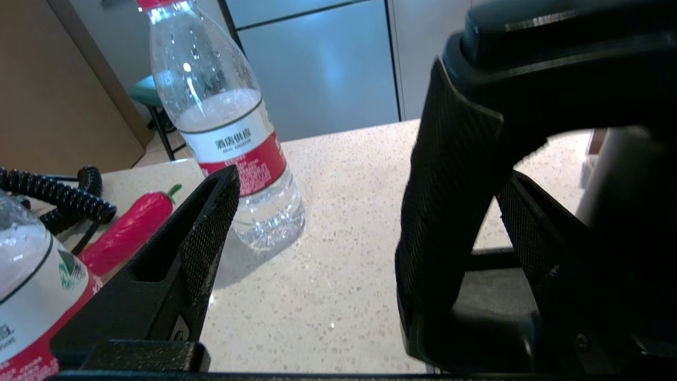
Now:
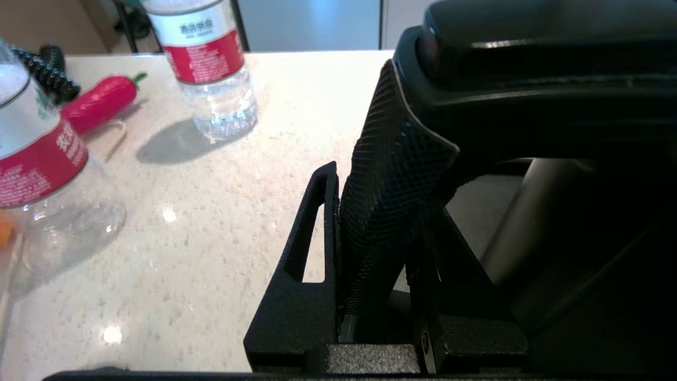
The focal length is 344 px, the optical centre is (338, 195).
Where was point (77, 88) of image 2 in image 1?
[113, 208]
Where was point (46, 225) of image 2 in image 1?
out of view
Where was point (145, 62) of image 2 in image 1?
[178, 168]
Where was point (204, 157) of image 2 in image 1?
[252, 274]
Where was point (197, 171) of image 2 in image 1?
[246, 295]
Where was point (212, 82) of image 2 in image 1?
[254, 193]
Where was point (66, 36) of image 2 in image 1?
[107, 142]
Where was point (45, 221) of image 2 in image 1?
out of view
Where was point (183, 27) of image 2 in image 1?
[219, 142]
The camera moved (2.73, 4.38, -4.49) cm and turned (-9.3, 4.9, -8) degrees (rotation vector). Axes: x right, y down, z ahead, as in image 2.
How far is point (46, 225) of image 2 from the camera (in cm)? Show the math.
Same point in image 1: out of view, so can't triangulate
Depth by eye ≈ 22.7 cm
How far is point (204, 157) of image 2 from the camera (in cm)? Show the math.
Same point in image 1: (252, 274)
Lens distortion: small
With the camera's turn undone = (252, 274) rotated by (9.3, -4.9, 8) degrees = (216, 204)
Parallax in y = 204 - 157 = 47 px
Pixels from centre = 204 - 195 = 9 px
Depth = (focal length × move down - pixels from centre × move ahead) / parallax = (344 × 4.38 - 9 × (-4.49)) / 47 = (1506.72 - (-40.41)) / 47 = 1547.13 / 47 = 32.9 cm
